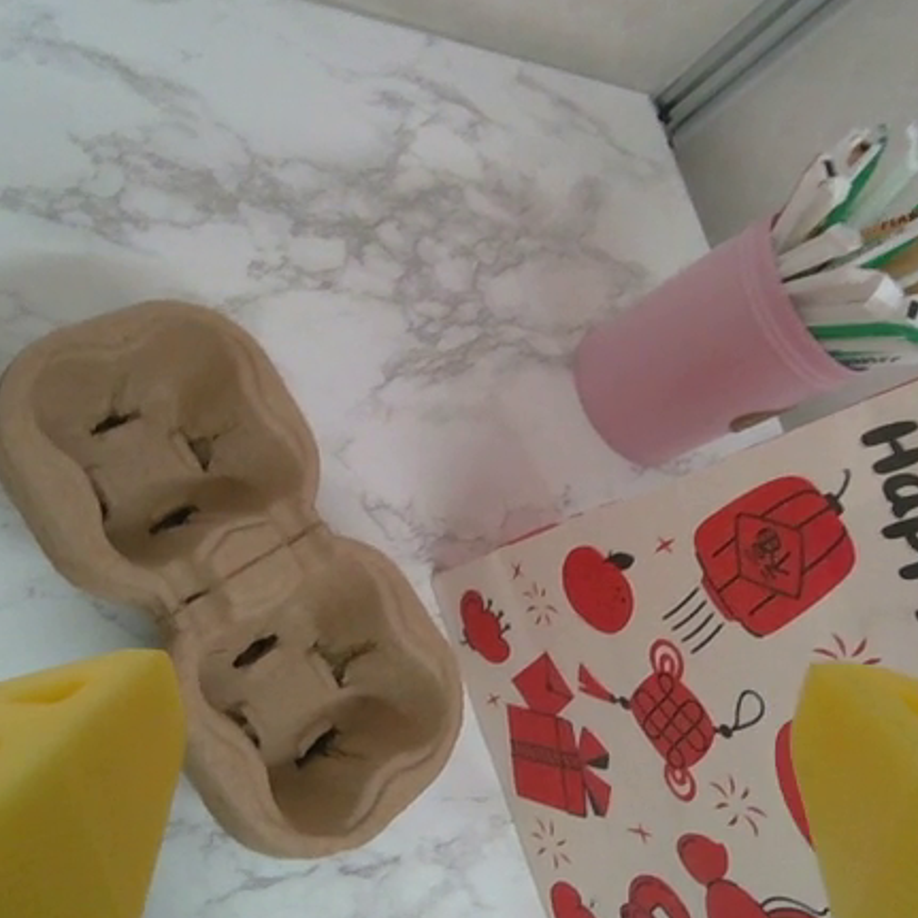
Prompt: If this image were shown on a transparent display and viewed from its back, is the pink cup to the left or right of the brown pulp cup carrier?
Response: left

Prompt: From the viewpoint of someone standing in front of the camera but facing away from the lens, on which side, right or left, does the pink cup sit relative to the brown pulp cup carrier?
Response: right

